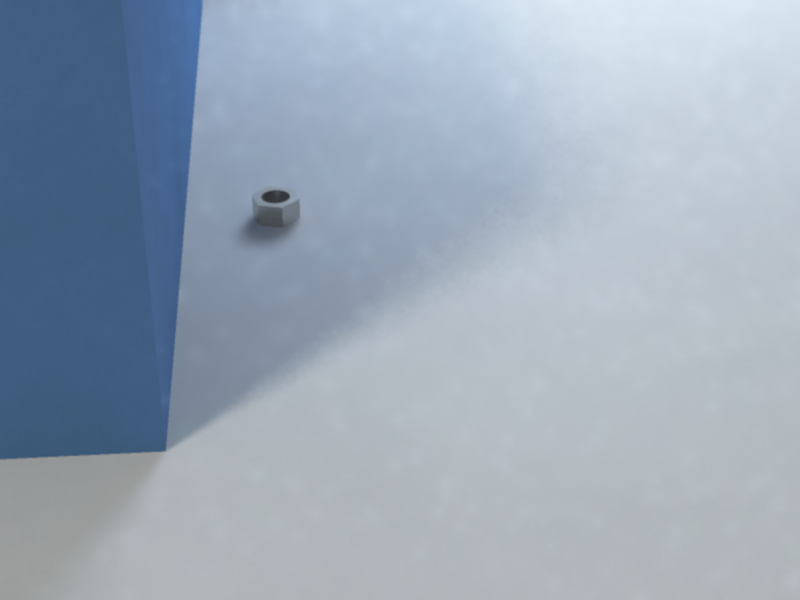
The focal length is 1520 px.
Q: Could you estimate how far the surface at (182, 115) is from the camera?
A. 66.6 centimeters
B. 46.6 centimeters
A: B
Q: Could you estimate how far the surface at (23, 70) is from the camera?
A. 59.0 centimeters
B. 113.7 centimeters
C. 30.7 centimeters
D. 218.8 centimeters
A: C
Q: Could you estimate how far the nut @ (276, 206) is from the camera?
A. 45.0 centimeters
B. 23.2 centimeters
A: A
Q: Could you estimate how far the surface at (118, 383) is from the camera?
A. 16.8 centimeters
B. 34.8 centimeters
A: B
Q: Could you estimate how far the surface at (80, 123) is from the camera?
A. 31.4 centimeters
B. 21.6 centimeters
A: A
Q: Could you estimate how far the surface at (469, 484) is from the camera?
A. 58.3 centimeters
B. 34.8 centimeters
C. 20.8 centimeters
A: B
